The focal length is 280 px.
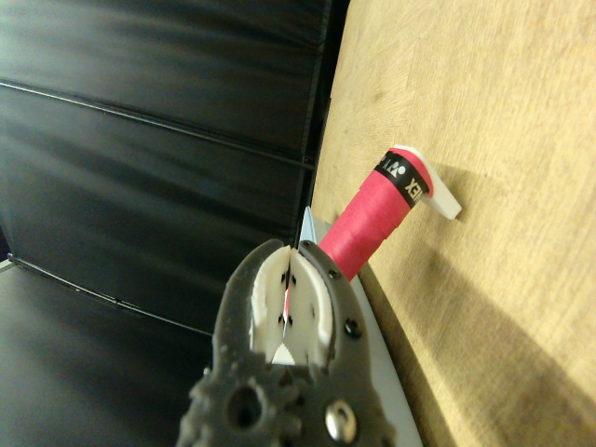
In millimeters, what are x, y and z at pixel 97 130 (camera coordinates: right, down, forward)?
(-504, -190, 737)

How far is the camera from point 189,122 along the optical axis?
2.307 ft

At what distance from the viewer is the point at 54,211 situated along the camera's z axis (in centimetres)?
82.7

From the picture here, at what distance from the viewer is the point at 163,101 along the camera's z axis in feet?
2.291

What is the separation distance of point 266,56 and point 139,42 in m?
0.321

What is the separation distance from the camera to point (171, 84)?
68.7 centimetres

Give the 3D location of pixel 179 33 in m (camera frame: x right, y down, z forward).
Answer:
(-0.254, -0.407, 0.662)

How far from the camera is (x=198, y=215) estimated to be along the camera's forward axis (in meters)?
0.750

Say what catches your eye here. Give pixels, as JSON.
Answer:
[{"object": "pink handle", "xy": [372, 219]}]

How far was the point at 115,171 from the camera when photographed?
75.6 cm

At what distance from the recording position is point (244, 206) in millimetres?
735

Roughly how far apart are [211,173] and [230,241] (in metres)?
0.191

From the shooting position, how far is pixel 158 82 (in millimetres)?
690

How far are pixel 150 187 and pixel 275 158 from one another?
1.162ft

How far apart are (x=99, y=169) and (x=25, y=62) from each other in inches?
13.78
